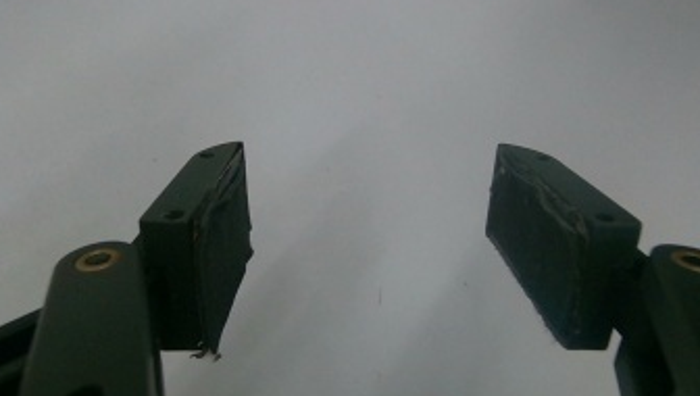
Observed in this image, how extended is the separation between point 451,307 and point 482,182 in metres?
0.050

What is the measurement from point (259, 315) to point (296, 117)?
0.074 metres

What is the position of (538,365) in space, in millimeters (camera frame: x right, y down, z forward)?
(64, 57, 156)

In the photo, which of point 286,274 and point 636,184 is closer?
point 286,274

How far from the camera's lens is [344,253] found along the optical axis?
6.20 inches

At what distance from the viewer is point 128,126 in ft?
0.524

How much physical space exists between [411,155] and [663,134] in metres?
0.118

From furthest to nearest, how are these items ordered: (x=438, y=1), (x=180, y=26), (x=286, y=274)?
(x=438, y=1), (x=180, y=26), (x=286, y=274)

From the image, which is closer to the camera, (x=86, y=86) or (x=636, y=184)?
(x=86, y=86)

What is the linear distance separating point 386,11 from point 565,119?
0.090 metres

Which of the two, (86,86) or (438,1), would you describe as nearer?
(86,86)

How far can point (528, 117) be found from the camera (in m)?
0.190

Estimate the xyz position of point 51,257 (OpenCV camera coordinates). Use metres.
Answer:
(-0.095, 0.019, 0.141)

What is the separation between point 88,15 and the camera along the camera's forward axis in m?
0.172

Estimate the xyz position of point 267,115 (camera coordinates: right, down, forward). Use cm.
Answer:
(-3.1, -3.1, 17.0)

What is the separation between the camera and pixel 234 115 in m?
0.168

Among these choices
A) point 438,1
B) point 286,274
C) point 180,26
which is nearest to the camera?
point 286,274

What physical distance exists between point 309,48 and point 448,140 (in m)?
0.068

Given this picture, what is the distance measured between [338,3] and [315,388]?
6.04 inches

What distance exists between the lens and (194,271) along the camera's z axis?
74 mm

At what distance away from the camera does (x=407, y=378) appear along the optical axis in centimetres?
14.7

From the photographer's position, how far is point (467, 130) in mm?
183

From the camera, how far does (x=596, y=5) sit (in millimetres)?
220
